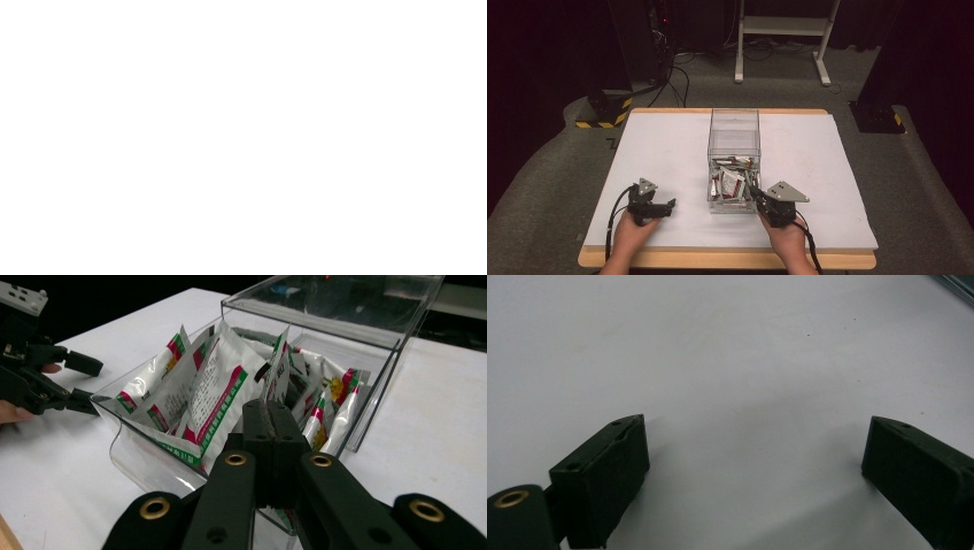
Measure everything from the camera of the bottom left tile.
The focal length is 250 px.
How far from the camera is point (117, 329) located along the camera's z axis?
1.476 feet

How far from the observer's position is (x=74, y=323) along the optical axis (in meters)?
0.90

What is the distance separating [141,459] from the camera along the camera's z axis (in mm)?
133

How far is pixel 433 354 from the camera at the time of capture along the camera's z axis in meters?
0.35

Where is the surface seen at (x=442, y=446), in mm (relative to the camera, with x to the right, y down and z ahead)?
(191, 33, 237)

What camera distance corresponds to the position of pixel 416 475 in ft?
0.71

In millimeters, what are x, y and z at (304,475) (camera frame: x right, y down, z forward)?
(17, 18, 70)

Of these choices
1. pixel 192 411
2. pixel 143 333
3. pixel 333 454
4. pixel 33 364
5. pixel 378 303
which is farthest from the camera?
pixel 143 333

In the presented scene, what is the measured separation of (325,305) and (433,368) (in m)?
0.17

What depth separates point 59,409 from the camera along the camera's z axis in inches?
9.92

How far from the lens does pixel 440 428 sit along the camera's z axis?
0.25 metres

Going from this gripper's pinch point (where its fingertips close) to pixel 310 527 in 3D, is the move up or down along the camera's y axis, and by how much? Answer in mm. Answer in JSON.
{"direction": "down", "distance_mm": 26}

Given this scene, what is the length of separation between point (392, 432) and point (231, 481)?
0.24 meters

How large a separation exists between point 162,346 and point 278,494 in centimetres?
37.1

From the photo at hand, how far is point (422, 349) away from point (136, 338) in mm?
447

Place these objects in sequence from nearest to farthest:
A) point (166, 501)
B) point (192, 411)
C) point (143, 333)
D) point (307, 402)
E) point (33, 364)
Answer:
point (166, 501) < point (307, 402) < point (192, 411) < point (33, 364) < point (143, 333)

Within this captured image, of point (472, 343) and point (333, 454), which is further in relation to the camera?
point (472, 343)

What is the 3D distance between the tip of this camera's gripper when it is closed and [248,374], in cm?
6.1

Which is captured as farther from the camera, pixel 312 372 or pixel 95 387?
pixel 95 387

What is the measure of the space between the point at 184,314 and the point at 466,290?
168.1cm

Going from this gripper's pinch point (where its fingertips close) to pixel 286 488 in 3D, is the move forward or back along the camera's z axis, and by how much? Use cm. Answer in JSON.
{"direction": "back", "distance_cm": 3.1}

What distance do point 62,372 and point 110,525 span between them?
0.877ft

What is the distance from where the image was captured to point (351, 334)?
176 millimetres

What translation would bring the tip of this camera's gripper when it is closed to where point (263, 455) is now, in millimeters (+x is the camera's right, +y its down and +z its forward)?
(-2, 7, -32)

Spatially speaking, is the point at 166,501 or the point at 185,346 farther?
the point at 185,346

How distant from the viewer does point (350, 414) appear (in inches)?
4.89

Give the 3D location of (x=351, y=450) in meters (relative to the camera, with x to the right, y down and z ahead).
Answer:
(0.103, 0.037, 0.235)
